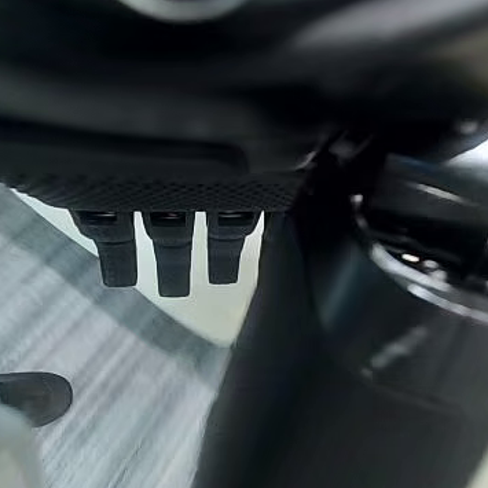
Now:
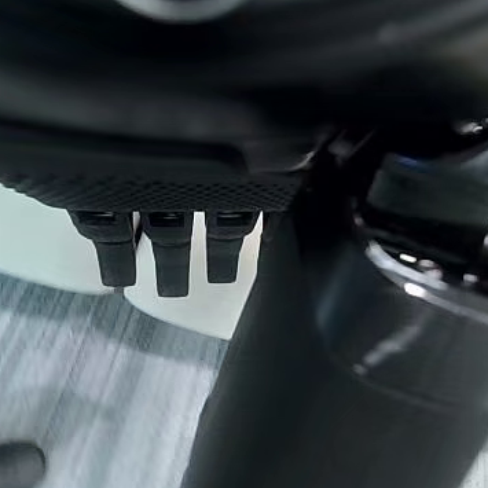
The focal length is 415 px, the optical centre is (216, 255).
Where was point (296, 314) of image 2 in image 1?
on the gripper
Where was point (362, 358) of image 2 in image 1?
on the gripper
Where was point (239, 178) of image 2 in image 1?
on the gripper
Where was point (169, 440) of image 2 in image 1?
hidden
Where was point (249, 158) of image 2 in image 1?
on the gripper
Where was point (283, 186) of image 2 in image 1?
on the gripper
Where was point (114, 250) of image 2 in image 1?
on the gripper
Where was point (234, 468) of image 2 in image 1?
on the gripper
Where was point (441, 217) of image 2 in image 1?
on the gripper
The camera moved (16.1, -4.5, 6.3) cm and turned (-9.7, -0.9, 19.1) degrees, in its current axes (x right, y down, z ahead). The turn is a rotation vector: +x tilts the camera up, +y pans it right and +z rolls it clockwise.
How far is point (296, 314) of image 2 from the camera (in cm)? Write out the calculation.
Same point in image 1: it moves with the camera, so can't triangulate
Depth ~ 6.8 cm
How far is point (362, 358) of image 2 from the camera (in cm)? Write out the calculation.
Same point in image 1: it moves with the camera, so can't triangulate
Depth ~ 6.1 cm
